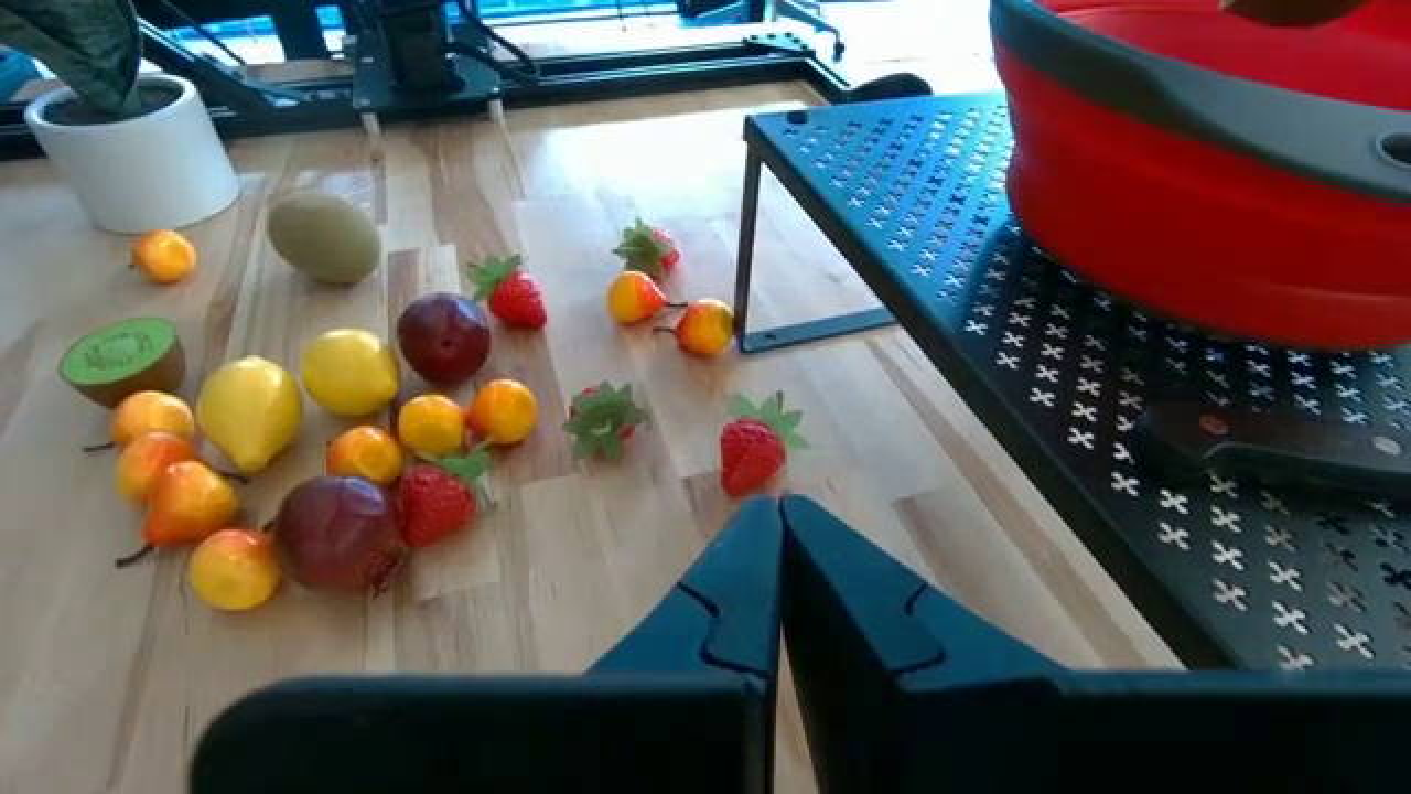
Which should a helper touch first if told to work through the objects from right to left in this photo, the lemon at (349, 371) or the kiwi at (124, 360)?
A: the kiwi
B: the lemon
B
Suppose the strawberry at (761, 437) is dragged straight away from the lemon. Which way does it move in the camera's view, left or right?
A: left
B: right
B
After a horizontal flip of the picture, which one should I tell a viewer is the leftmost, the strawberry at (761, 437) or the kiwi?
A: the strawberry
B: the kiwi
A
